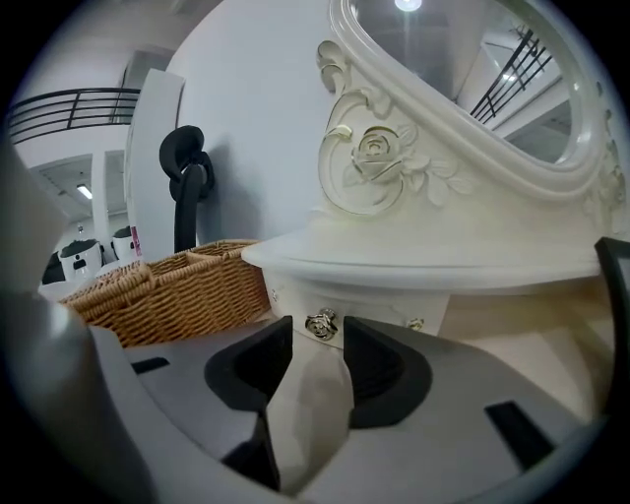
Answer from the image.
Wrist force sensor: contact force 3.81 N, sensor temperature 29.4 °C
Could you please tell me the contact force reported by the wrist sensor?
The reported contact force is 3.81 N.
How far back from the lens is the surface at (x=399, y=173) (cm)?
It's 15.9cm away.
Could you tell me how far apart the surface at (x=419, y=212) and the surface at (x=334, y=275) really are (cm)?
They're about 14.9cm apart.
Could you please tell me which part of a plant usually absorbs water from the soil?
The roots usually absorb water from the soil.
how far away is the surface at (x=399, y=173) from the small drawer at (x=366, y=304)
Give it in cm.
Somewhere around 15.8cm.
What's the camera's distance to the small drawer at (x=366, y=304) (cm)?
The small drawer at (x=366, y=304) sits about 11.5cm away.
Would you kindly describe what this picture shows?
A gripper with dark fingertips is in front of a white piece of furniture with carved roses and a mirror, with a woven basket to the left and a railing in the background.
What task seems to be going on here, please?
Reaching for a decorative knob
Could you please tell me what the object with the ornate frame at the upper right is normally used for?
It is a mirror, normally used for looking at one's reflection.
